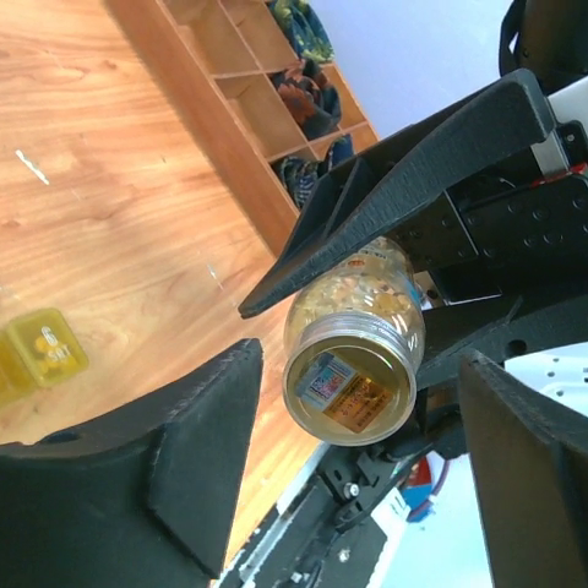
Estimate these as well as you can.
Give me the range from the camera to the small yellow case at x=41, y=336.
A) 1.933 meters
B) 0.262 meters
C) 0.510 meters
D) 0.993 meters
B

